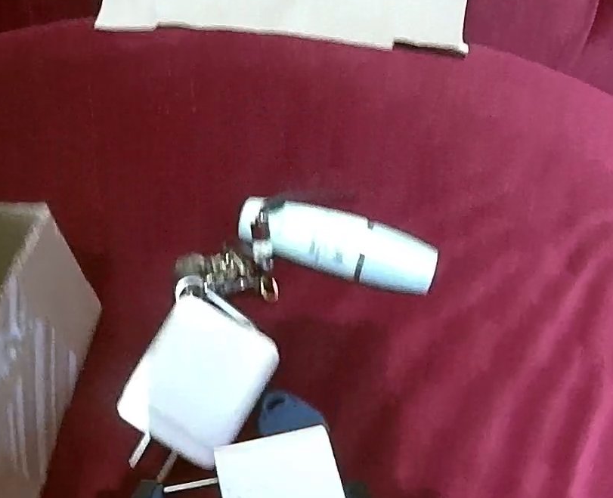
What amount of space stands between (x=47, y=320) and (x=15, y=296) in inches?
0.94

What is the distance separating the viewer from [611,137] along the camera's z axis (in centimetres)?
32.4

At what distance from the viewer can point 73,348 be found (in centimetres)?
16.7

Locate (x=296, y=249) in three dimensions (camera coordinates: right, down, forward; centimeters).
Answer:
(-0.4, 0.0, 20.1)

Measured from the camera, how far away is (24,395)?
130mm

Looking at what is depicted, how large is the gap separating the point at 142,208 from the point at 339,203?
0.100 m

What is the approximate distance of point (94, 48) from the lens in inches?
12.97

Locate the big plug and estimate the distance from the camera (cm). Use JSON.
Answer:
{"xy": [197, 389], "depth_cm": 15.3}

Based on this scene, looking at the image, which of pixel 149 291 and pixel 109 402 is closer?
pixel 109 402

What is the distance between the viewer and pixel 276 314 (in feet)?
0.654

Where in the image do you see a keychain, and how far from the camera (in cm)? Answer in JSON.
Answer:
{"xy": [231, 268], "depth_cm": 19.7}

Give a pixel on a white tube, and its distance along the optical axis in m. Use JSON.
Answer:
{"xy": [339, 242], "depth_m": 0.197}

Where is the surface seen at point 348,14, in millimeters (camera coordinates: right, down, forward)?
(38, -198, 352)

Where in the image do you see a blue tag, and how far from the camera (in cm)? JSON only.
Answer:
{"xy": [289, 412], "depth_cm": 17.2}

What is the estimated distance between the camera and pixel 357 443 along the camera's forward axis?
17.0cm

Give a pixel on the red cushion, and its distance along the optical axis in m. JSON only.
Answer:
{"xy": [527, 378], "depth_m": 0.193}

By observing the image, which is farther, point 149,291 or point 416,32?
point 416,32

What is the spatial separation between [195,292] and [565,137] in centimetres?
28.7

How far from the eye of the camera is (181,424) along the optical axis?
5.79 inches

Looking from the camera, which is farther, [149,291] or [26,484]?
[149,291]

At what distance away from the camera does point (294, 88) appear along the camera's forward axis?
297mm

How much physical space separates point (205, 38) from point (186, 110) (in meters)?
0.098

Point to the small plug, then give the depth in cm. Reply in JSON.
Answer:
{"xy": [282, 491], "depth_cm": 9.9}
